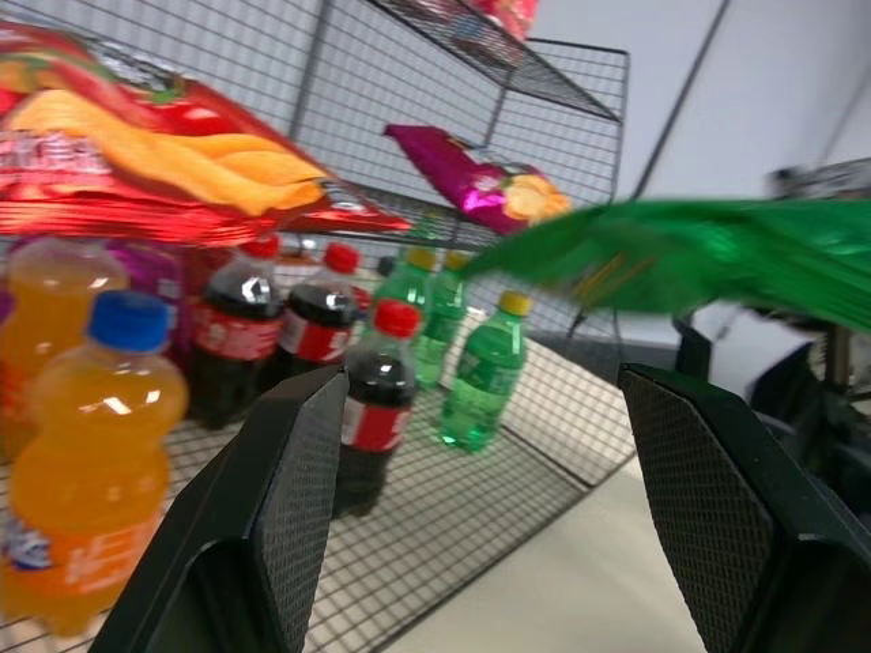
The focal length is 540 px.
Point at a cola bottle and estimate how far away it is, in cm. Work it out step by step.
Position in the image: (237, 316)
Edge pixels: (194, 327), (278, 336)
Apparent size = sqrt((278 - 194)**2 + (336 - 327)**2) = 84 px
Physical size ~ 5.6 cm
Depth = focal length * physical size / apparent size = 540 * 5.6 / 84 = 36.0 cm
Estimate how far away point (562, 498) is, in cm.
49.3
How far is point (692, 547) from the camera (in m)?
0.076
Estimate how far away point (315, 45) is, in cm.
93.1
